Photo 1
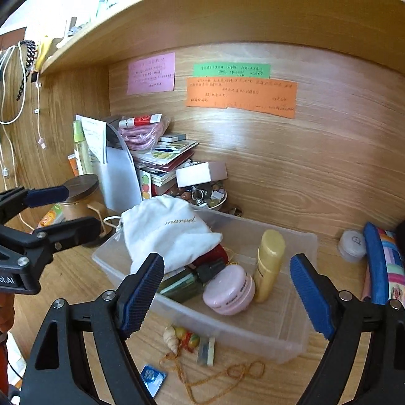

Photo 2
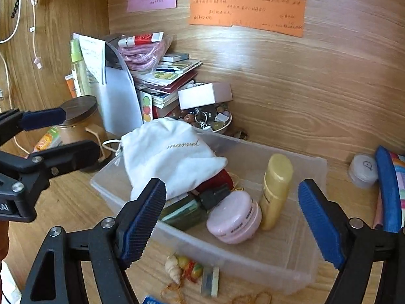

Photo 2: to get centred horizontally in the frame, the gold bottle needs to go left.
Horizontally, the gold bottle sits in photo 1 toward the right.
